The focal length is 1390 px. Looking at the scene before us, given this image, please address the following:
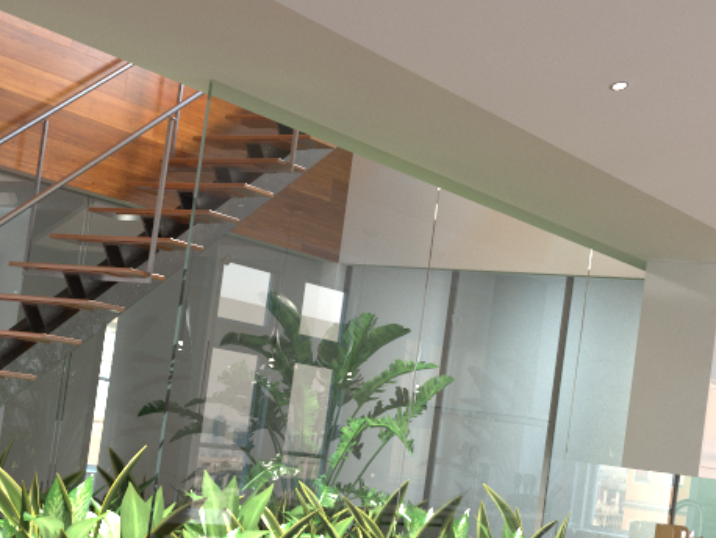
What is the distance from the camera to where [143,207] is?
7185mm

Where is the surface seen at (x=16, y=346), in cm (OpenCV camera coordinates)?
(-140, 33, 593)

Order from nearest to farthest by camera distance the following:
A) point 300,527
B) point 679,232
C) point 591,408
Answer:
point 300,527
point 679,232
point 591,408

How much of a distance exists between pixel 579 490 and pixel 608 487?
0.29 meters

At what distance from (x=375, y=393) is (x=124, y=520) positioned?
0.96 meters

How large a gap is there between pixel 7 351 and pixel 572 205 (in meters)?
2.40

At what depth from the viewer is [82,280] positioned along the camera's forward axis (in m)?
6.19

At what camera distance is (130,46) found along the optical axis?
13.1 ft

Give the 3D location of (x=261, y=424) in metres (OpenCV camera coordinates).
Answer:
(-0.30, 0.49, 4.42)

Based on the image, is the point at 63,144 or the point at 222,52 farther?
the point at 63,144

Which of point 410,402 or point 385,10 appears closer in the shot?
point 385,10

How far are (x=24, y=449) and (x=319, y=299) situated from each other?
8.85ft

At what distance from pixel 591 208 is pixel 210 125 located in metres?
1.77

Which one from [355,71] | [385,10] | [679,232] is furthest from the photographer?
[679,232]

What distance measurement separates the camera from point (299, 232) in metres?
4.54

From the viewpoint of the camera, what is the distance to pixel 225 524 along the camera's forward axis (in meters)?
4.31

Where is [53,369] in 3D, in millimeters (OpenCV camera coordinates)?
(-1458, 495, 6892)

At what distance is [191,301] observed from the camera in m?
4.17

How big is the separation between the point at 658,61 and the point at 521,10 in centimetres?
57

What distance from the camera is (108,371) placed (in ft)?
23.5

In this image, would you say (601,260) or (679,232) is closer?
(679,232)

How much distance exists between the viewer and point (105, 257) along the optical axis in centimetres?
713

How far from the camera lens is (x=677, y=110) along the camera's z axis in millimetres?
4236
